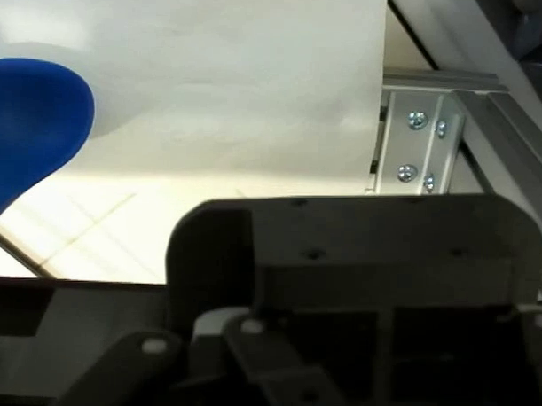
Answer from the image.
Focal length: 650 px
Q: If I drew a straight line from the blue spoon at (24, 113) to the surface at (463, 300), how long would it be? (Unit: mm)
A: 341 mm
Q: Next: the blue spoon at (24, 113) or the surface at (535, 208), which is closer to the camera?
A: The nearer one is the surface at (535, 208).
Q: Guess how far the surface at (126, 44) is from the lens. (Unit: mm)
A: Looks like 418 mm.
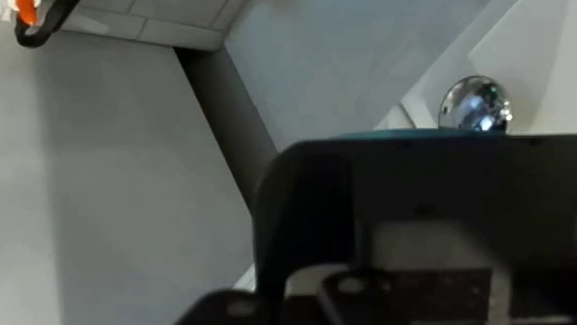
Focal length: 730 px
Q: If I drew a straight line from the surface at (421, 67) to the surface at (574, 160), how long would it be? (Unit: mm)
A: 570 mm
Q: Next: the surface at (368, 82) or the surface at (422, 148), which is closer to the camera?
A: The nearer one is the surface at (422, 148).
Q: Guess how far the surface at (421, 67) is from the lens. (Unit: mm)
A: Looks like 705 mm.
